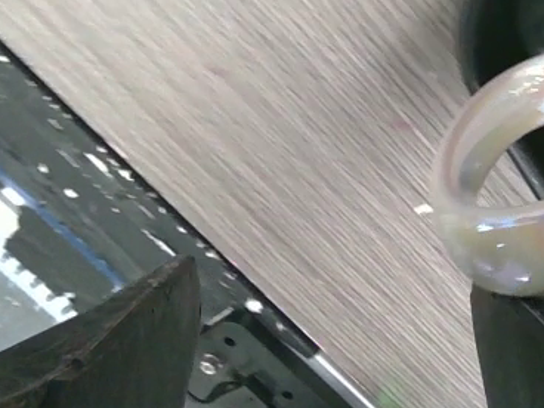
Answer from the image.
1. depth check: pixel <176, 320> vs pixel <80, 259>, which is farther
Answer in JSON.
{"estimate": "pixel <80, 259>"}
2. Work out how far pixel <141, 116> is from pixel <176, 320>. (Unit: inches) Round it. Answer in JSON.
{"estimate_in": 6}
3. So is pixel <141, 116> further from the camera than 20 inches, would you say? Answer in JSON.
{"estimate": false}
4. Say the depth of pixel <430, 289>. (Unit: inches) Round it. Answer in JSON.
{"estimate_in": 10}
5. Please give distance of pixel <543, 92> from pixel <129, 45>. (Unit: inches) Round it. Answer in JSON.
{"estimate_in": 7}
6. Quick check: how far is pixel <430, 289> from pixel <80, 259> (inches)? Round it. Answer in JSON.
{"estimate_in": 7}
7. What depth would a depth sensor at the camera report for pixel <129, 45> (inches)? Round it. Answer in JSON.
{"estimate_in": 10}
